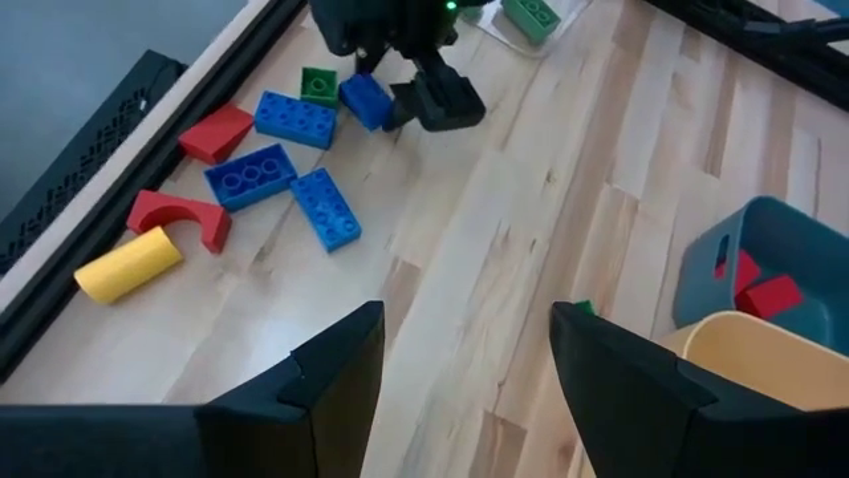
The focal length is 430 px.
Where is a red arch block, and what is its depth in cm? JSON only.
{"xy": [178, 217], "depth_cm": 33.3}
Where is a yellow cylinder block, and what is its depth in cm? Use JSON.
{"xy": [128, 260], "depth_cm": 29.7}
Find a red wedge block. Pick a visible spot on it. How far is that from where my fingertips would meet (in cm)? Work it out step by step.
Where the fingertips would meet: at (468, 318), depth: about 11.0 cm
Red wedge block: at (216, 130), depth: about 35.3 cm
Ahead = object depth - fingertip depth = 35.3 - 11.0 = 24.3 cm
Right of the fingertips: about -18.5 cm
Down from the fingertips: about -11.2 cm
Distance = sqrt(ahead^2 + right^2 + down^2) = sqrt(24.3^2 + (-18.5)^2 + (-11.2)^2) = 32.5 cm
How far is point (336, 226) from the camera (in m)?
0.348
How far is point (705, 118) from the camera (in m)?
0.513
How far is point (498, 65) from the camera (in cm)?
46.6
